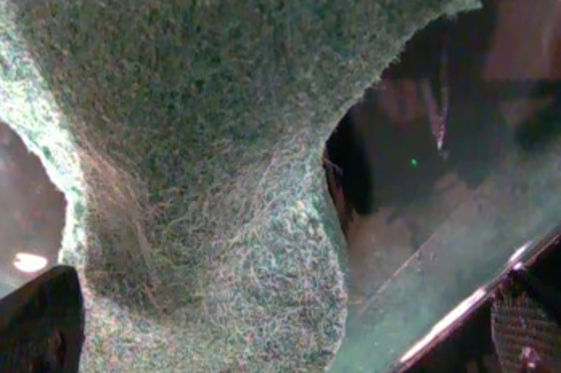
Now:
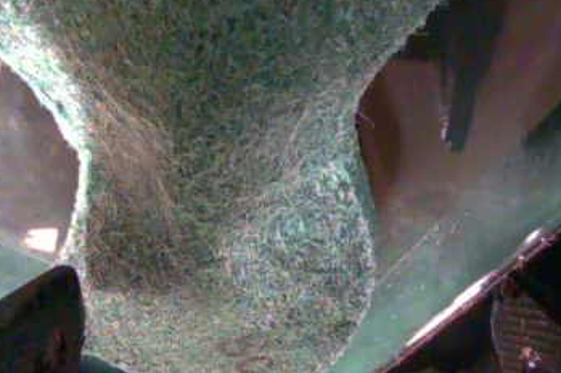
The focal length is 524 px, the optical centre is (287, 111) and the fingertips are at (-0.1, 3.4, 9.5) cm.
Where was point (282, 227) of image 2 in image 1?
[255, 264]
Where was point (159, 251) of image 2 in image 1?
[140, 291]
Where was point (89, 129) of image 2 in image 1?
[74, 173]
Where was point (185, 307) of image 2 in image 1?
[165, 345]
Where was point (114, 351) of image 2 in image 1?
out of view
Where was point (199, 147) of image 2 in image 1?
[173, 197]
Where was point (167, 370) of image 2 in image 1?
out of view
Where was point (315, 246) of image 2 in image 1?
[289, 281]
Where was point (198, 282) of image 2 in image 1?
[176, 320]
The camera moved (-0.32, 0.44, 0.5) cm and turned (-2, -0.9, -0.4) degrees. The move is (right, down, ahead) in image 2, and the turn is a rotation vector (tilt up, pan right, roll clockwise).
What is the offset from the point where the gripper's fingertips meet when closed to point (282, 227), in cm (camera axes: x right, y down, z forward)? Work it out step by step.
Match in image 1: (255, 264)
Lens distortion: small
Corrected for the turn = (255, 264) rotated by (2, 0.9, 0.4) degrees = (263, 244)
Disparity in x = 263 − 282 = -19 px
Pixels from centre = 263 − 287 = -24 px
Depth = (focal length × move right − pixels from centre × move ahead) / disparity = (524 × (-0.32) − (-24) × 0.5) / (-19) = (-167.68 − (-12)) / (-19) = -155.68 / (-19) = 8.2 cm
Right of the camera = (x − centre x) × depth / focal length = (282 − 287) × 8.2 / 524 = -0.1 cm
Down from the camera = (y − centre y) × depth / focal length = (227 − 111) × 8.2 / 524 = 1.8 cm
From the fingertips = (right, down, depth) − fingertips = (-0.1, 1.8, 8.2) − (-0.1, 3.4, 9.5) = (0.0, -1.6, -1.3) cm
If I closed now, would that point be between the fingertips? no
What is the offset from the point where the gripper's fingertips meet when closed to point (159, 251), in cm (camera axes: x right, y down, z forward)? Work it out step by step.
Match in image 1: (140, 291)
Lens distortion: small
Corrected for the turn = (140, 291) rotated by (2, 0.9, 0.4) degrees = (149, 269)
Disparity in y = 269 − 251 = 18 px
Pixels from centre = 269 − 111 = 158 px
Depth = (focal length × move down − pixels from centre × move ahead) / disparity = (524 × 0.44 − 158 × 0.5) / 18 = (230.56 − 79) / 18 = 151.56 / 18 = 8.4 cm
Right of the camera = (x − centre x) × depth / focal length = (159 − 287) × 8.4 / 524 = -2.1 cm
Down from the camera = (y − centre y) × depth / focal length = (251 − 111) × 8.4 / 524 = 2.2 cm
From the fingertips = (right, down, depth) − fingertips = (-2.1, 2.2, 8.4) − (-0.1, 3.4, 9.5) = (-2.0, -1.2, -1.1) cm
If I closed now, would that point be between the fingertips? maybe
